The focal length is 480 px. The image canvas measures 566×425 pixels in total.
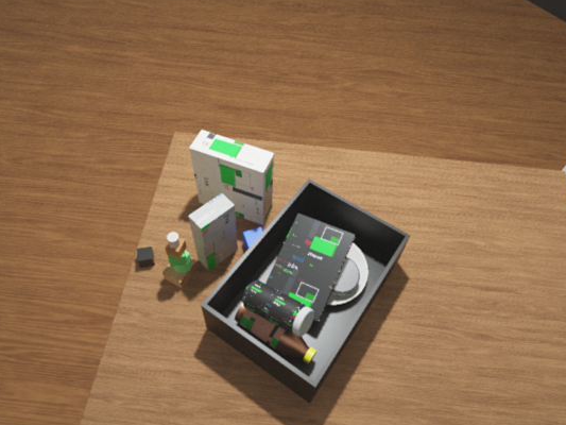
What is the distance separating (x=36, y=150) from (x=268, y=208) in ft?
4.549

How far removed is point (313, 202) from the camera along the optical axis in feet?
3.800

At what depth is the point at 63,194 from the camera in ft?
6.396

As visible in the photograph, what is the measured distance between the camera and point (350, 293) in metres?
1.065

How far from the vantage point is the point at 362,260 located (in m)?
1.108

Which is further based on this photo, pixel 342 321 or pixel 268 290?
pixel 342 321

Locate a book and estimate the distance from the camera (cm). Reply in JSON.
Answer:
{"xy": [310, 262], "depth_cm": 104.4}

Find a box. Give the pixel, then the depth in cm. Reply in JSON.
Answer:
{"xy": [234, 174], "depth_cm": 105.8}

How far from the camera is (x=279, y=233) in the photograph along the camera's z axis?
3.646 feet

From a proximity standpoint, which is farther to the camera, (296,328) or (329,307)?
(329,307)

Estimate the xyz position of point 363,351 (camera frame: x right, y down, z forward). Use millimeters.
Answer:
(167, 287, 1018)

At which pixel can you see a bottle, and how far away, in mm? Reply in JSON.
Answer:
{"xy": [274, 335], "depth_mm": 974}

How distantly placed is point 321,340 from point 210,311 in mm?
250

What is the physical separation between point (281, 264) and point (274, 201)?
21.8cm

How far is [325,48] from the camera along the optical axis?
2535 mm

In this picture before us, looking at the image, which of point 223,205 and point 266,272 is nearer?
point 223,205

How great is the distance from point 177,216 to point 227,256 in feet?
0.559

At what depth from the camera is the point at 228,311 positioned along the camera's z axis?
1052 millimetres

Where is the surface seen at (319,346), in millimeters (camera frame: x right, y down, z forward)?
(75, 278, 1017)

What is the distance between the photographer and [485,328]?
3.460 ft
